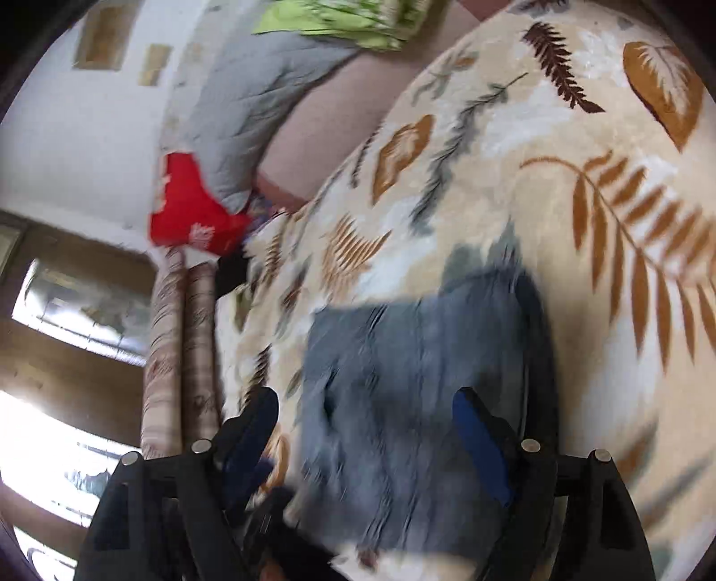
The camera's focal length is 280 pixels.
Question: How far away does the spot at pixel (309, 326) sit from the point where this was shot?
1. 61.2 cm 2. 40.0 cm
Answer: 2

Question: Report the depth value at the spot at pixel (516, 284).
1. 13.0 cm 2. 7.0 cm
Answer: 1

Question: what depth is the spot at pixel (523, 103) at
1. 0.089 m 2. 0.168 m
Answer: 2

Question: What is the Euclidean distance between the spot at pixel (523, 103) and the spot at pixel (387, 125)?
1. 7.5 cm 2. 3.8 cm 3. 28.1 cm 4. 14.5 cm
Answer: 3

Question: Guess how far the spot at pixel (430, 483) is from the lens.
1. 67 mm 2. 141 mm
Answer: 2

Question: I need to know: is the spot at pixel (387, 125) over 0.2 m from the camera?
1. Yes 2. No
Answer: 1

